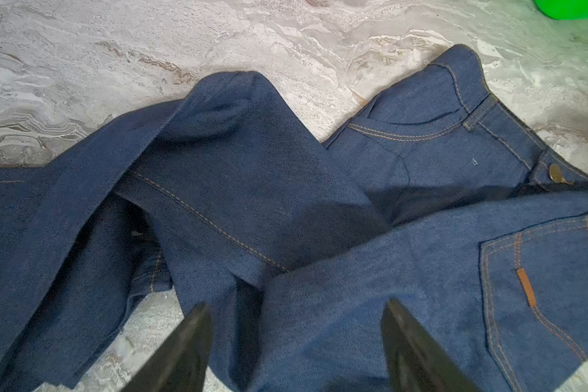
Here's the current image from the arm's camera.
Would a person facing the camera need to reach to their left to get the back pocket at <547, 280>?
a) no
b) yes
-> b
If the picture loses rows of pixels from its bottom, does the brass button at <555, 173> outlast the back pocket at <547, 280>?
a) no
b) yes
-> b
With x growing to the right, is centre_x minus the brass button at <555, 173>'s x less than zero?
a) no
b) yes
-> b
